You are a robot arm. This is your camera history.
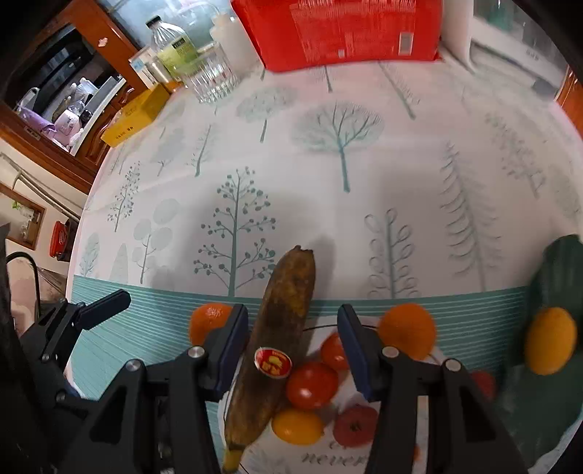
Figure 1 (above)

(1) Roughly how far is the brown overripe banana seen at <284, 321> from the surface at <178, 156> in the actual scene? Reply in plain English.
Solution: The brown overripe banana seen at <284, 321> and the surface at <178, 156> are 0.265 meters apart.
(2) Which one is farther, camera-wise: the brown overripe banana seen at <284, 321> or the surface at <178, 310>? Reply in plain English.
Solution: In terms of distance to the camera, between the brown overripe banana seen at <284, 321> and the surface at <178, 310> the larger belongs to the surface at <178, 310>.
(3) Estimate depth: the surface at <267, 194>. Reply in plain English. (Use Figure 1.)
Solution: The distance between the lens and the surface at <267, 194> is 0.199 meters.
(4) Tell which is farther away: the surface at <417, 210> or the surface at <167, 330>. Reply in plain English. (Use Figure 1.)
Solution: Ranking the surface at <417, 210> and the surface at <167, 330> by depth, the farther comes out as the surface at <167, 330>.
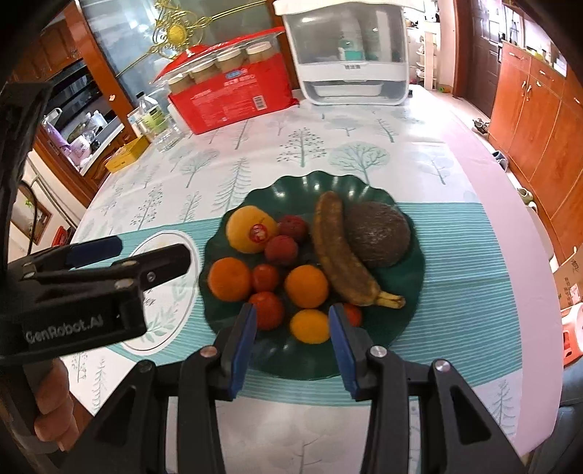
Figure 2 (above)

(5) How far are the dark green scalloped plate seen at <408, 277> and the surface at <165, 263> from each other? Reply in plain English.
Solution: A straight line from the dark green scalloped plate seen at <408, 277> to the surface at <165, 263> would be 0.200 meters long.
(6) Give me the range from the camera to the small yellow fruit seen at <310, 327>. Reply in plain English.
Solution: From where the picture was taken, the small yellow fruit seen at <310, 327> is about 0.182 meters away.
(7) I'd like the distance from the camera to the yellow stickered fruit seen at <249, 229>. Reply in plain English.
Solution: The yellow stickered fruit seen at <249, 229> has a depth from the camera of 0.228 meters.
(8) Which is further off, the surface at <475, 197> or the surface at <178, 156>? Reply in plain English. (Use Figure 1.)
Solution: Of the surface at <475, 197> and the surface at <178, 156>, the more distant from the viewpoint is the surface at <178, 156>.
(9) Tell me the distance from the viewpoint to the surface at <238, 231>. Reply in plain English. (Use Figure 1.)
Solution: The camera sees the surface at <238, 231> at a depth of 0.196 meters.
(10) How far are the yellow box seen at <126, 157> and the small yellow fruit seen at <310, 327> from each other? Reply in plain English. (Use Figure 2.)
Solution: The estimated distance from the small yellow fruit seen at <310, 327> to the yellow box seen at <126, 157> is 0.804 meters.
